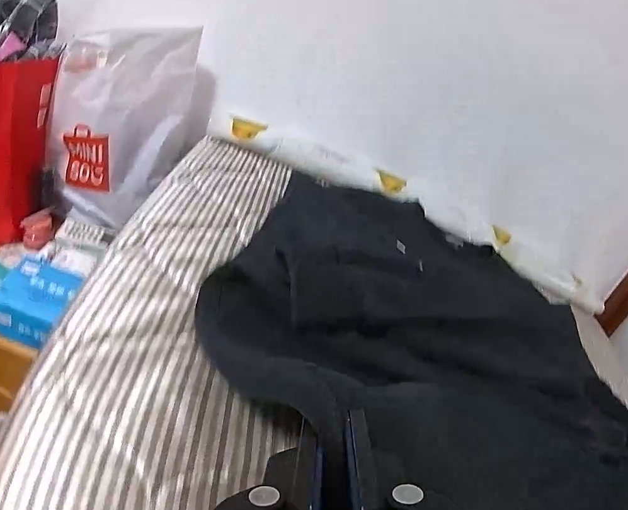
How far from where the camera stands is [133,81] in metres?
0.439

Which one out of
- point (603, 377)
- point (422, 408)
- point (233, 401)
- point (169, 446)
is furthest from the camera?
point (603, 377)

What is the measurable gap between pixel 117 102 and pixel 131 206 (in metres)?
0.156

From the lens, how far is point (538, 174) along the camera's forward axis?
2.133 feet

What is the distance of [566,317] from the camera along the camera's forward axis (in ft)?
1.844

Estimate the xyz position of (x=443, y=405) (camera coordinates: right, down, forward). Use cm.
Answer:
(10.3, 11.7, 27.7)

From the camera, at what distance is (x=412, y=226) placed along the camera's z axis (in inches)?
22.78

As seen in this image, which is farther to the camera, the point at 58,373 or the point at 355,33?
the point at 355,33

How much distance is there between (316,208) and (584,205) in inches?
23.78

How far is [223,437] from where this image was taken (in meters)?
0.201

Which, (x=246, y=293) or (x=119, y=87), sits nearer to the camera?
(x=246, y=293)

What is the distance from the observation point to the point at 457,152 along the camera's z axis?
2.091ft

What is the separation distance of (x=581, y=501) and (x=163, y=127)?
0.679 m

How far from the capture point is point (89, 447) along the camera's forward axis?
161mm

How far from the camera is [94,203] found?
0.510 m

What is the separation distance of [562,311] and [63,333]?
2.301 ft

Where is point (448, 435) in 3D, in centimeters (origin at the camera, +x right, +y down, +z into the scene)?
(10.1, 13.3, 25.5)

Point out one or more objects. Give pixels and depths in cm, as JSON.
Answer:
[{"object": "black sweatshirt", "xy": [438, 337], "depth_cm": 34.9}]
